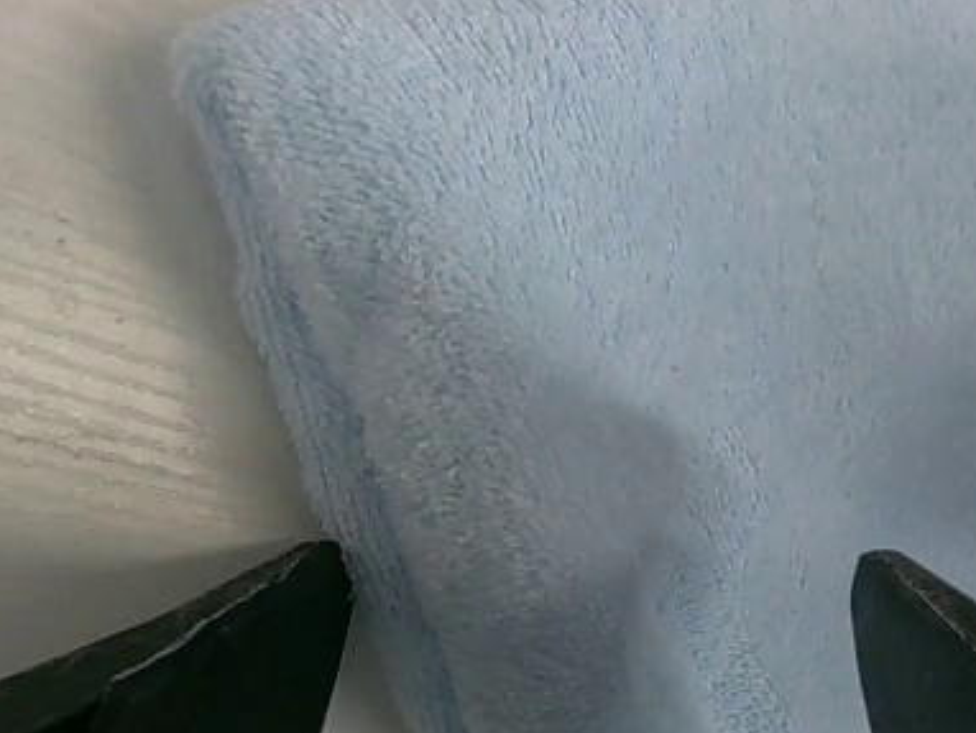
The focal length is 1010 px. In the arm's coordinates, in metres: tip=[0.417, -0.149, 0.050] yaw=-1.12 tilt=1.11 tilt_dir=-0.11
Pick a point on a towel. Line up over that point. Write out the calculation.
Towel: at (647, 397)
Spot straight below the gripper: (590, 569)
Error right in the picture ~ 0.013 m
Error up in the picture ~ 0.026 m
Picture right, in the arm's axes = (cos(yaw), sin(yaw)) = (cos(-1.12), sin(-1.12)) = (0.436, -0.900)
Picture up, in the arm's axes = (-sin(yaw), cos(yaw)) = (0.900, 0.436)
Move = error right * picture right + error up * picture up = 0.013 * (0.436, -0.900) + 0.026 * (0.900, 0.436) = (0.029, 0.000) m
Target = tip + move = (0.417, -0.149) + (0.029, 0.000) = (0.446, -0.149) m
Distance to move = sqrt(0.029**2 + 0.000**2) = 0.029 m
Lined up already (within 0.02 m)? 0.029 >= 0.02, so no
